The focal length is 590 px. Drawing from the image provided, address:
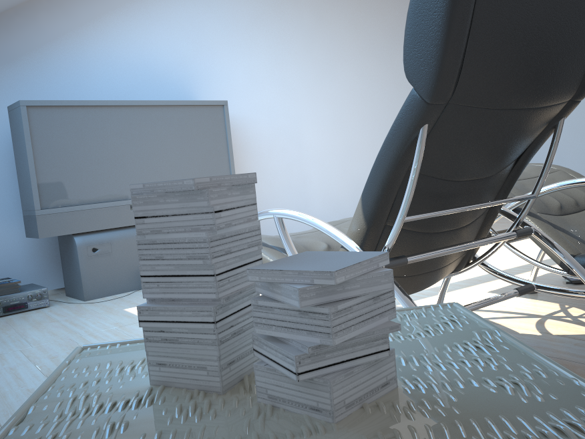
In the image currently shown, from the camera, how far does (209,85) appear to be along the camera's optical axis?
5475 millimetres

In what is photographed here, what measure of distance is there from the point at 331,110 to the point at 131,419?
18.9ft

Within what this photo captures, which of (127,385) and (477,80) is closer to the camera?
(127,385)

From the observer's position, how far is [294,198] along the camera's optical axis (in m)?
6.03

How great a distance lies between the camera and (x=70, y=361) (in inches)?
40.2

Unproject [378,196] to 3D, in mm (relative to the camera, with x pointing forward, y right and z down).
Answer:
(1688, 247, -67)

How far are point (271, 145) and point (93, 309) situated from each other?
8.42 feet

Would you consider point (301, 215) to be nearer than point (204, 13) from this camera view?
Yes

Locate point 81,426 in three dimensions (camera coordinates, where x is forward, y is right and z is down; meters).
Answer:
(0.74, -0.26, 0.26)

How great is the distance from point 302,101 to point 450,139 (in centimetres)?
457

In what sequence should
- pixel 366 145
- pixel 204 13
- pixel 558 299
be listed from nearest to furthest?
pixel 558 299 → pixel 204 13 → pixel 366 145

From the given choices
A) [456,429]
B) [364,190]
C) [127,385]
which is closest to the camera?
[456,429]

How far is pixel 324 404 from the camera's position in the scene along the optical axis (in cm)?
68

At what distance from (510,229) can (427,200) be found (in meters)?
0.49

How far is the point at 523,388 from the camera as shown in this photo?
2.31ft

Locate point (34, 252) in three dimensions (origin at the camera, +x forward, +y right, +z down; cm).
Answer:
(465, -201, 26)

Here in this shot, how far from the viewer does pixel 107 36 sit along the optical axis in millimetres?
4949

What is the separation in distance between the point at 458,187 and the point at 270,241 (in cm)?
83

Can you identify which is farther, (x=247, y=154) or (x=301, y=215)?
(x=247, y=154)

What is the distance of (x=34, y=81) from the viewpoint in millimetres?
4634

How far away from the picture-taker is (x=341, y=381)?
0.68m

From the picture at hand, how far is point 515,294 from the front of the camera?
2.04 m

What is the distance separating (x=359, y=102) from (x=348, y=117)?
9.1 inches
